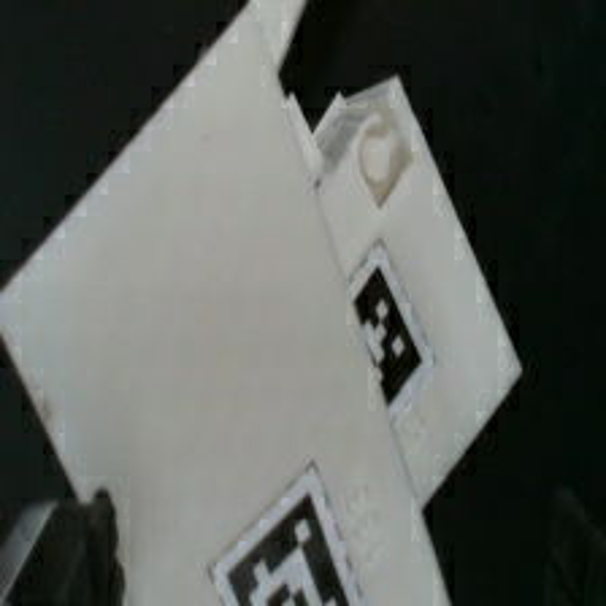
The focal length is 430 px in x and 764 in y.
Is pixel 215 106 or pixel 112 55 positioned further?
pixel 112 55

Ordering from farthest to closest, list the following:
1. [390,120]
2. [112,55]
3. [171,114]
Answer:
1. [112,55]
2. [390,120]
3. [171,114]

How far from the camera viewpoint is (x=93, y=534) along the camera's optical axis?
6.6 centimetres

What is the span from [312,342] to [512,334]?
0.720 ft

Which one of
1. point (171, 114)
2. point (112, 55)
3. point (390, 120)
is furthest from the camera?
point (112, 55)

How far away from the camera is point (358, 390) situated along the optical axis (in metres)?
0.08

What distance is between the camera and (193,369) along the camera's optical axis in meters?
0.08

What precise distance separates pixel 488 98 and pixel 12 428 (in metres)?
0.29

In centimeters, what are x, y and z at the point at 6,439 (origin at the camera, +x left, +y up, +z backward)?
(17.6, -4.7, -25.0)

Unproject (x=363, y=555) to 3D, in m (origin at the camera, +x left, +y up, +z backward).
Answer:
(-0.012, -0.030, -0.088)

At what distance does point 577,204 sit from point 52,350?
27.5 cm

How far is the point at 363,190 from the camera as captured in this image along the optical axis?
0.11 m

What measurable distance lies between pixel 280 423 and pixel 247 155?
0.03 metres

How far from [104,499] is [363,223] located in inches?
2.77

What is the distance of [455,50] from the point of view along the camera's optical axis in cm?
23.7

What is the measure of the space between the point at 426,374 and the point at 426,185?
0.097 feet

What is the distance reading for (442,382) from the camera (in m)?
0.12

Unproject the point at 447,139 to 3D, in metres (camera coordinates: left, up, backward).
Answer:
(-0.080, 0.051, -0.244)

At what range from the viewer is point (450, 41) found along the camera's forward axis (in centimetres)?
23.7

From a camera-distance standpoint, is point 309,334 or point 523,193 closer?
point 309,334

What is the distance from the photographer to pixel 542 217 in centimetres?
25.4

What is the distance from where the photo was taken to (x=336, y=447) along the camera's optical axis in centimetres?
8.4
